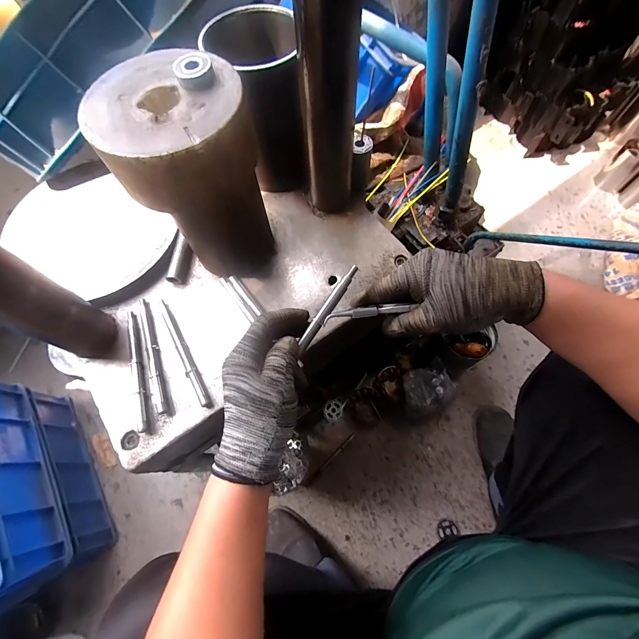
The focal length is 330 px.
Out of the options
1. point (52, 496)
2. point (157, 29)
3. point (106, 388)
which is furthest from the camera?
point (52, 496)

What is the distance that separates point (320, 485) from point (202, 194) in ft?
2.23

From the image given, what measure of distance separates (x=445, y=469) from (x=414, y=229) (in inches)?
21.62

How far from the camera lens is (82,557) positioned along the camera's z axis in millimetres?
636

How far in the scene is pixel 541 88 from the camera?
1018 millimetres

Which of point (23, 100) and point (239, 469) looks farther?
point (23, 100)

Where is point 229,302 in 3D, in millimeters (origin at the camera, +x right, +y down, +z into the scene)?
(-123, -24, 451)

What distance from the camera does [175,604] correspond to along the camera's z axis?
0.816 feet

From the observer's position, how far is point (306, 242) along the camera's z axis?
496 mm

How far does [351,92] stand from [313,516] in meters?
0.79

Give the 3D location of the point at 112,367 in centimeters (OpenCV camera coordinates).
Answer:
(-27.1, 6.3, 43.2)

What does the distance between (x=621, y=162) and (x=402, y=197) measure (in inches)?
36.60

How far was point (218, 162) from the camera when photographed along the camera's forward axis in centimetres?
29.7

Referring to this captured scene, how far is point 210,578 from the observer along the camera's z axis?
252 millimetres

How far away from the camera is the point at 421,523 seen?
28.39 inches

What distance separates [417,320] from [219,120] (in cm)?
25.0

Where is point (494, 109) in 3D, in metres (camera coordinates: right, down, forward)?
(0.640, -0.766, 1.202)

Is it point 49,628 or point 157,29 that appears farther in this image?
point 49,628

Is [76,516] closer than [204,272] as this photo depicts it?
No

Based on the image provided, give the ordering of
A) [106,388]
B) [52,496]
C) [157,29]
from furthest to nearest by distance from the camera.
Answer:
[52,496]
[157,29]
[106,388]

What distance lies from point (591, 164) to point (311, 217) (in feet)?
3.85

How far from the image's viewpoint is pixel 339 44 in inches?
12.30

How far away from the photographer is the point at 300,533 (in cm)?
68.3
